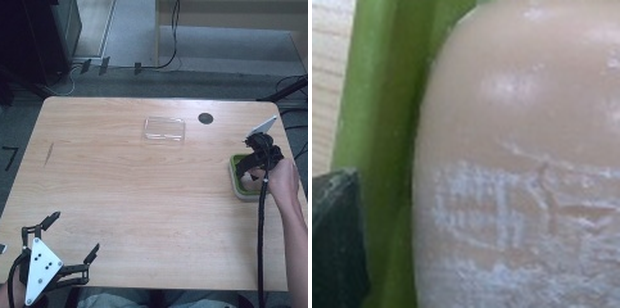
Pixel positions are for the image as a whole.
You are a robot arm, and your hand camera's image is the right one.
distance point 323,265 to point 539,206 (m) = 0.03
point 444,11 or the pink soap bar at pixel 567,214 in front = pink soap bar at pixel 567,214
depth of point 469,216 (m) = 0.08
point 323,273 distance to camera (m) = 0.08
